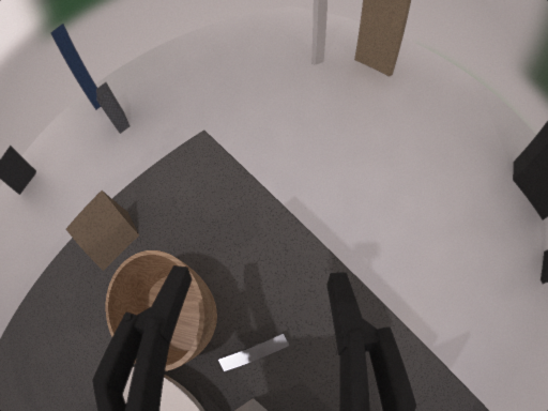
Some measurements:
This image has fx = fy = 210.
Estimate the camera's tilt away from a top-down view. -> 29 degrees
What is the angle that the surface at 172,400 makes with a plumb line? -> 89 degrees
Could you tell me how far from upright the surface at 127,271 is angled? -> 4 degrees
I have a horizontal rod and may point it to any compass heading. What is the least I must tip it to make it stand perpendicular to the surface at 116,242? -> 39 degrees
